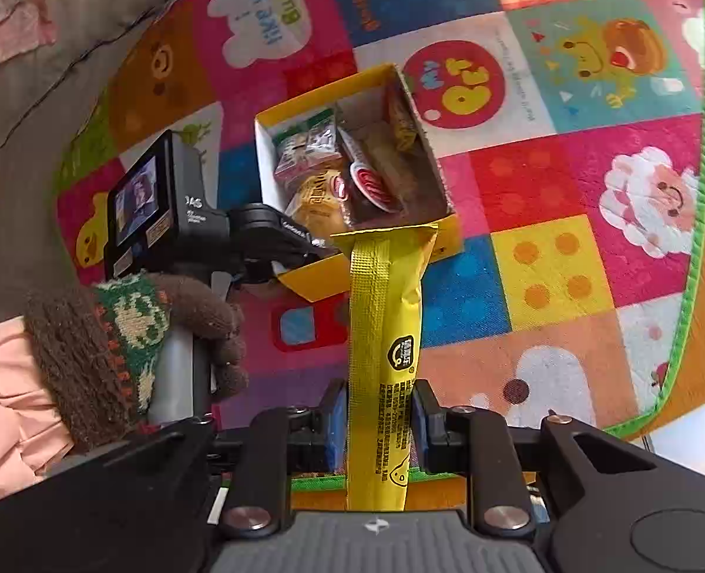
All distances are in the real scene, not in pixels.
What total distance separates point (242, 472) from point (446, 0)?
0.545 metres

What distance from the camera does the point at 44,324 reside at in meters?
0.195

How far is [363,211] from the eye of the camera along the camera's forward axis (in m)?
0.392

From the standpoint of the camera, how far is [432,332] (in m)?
0.356

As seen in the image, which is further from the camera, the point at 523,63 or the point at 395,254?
the point at 523,63

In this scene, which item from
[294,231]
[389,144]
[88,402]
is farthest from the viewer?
[389,144]

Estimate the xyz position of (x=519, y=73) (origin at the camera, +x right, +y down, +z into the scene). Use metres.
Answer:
(0.179, -0.233, 0.418)

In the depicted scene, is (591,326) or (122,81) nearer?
(591,326)

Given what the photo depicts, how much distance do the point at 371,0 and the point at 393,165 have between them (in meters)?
0.228

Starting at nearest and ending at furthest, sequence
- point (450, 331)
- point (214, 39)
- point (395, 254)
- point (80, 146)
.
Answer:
1. point (395, 254)
2. point (450, 331)
3. point (214, 39)
4. point (80, 146)

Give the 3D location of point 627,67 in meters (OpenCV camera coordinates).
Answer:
(0.302, -0.245, 0.377)

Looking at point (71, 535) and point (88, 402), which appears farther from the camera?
point (88, 402)

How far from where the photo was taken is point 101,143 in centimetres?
56.8

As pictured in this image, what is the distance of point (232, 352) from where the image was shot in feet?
0.841

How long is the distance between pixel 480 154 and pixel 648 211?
170 millimetres

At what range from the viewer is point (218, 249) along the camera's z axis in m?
0.270

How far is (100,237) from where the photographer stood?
1.927ft

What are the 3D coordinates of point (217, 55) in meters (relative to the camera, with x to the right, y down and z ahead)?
(-0.177, -0.294, 0.493)

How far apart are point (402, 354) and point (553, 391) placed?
0.762 feet

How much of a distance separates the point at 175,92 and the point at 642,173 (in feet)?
1.853

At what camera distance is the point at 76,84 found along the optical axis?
3.139 ft

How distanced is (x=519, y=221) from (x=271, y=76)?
0.365m

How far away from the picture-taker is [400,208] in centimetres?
39.4
